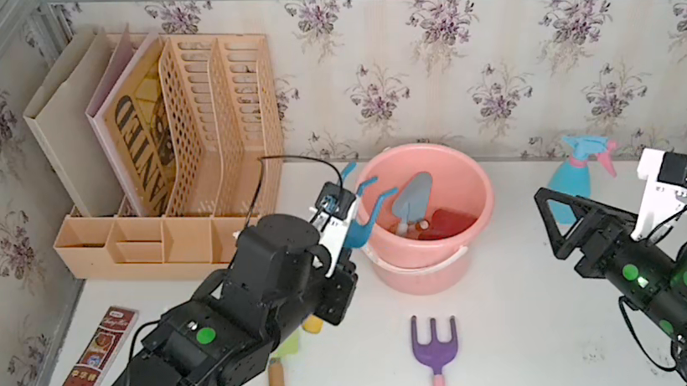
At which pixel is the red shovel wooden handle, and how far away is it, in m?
(443, 223), 0.996 m
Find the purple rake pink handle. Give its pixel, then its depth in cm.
(437, 352), 95.4 cm
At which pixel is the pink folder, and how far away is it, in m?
(125, 59), 0.950 m
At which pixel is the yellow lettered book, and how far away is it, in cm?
(139, 125), 97.1 cm
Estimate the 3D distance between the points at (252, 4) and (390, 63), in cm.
26.0
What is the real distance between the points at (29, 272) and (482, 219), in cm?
72.4
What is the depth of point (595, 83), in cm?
115.6
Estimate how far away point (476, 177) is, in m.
0.97
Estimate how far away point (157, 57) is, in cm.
100.1
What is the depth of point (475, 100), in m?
1.18
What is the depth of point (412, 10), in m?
1.04
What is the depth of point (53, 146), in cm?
89.4
